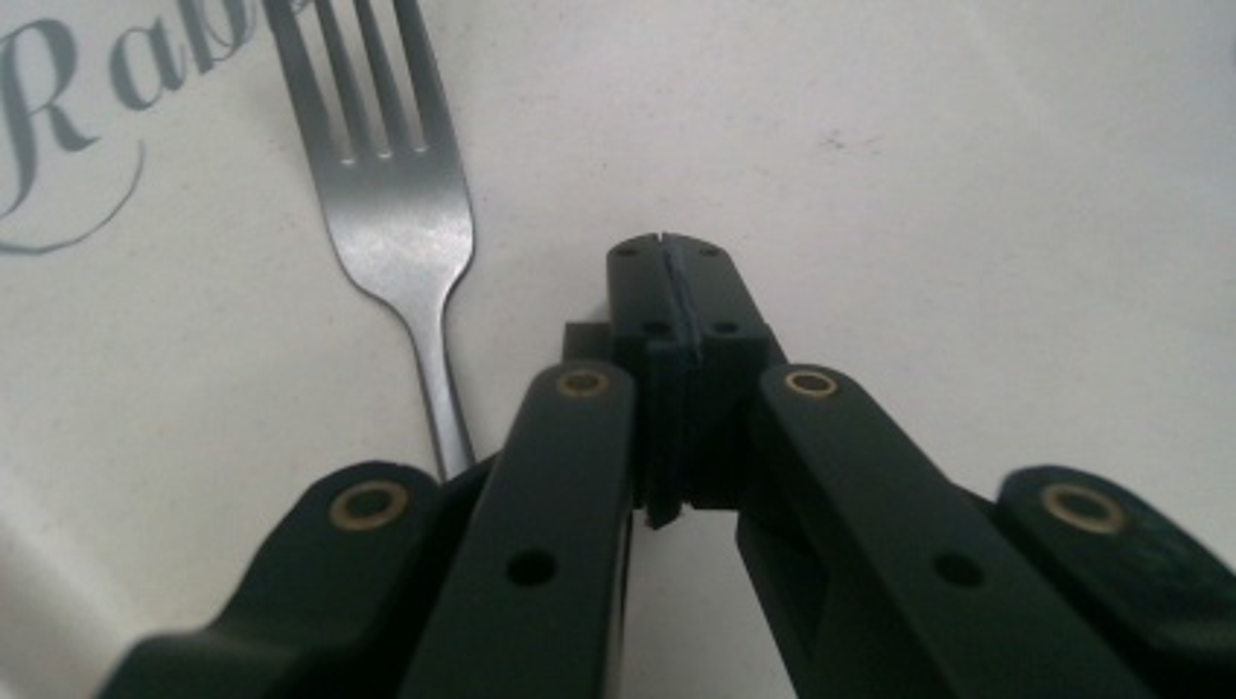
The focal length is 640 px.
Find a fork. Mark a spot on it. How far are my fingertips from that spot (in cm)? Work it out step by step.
Where the fingertips would meet: pixel (646, 322), depth ≈ 10.8 cm
Fork: pixel (392, 190), depth ≈ 10.6 cm
Forward = object depth − fingertip depth = 10.6 − 10.8 = -0.2 cm
Right of the fingertips ≈ -4.3 cm
Down from the fingertips ≈ -2.2 cm
Straight-line distance = √(forward² + right² + down²) = √((-0.2)² + (-4.3)² + (-2.2)²) = 4.8 cm
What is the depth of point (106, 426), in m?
0.096
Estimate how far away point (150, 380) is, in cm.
9.7
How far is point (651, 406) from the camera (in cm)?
8.3
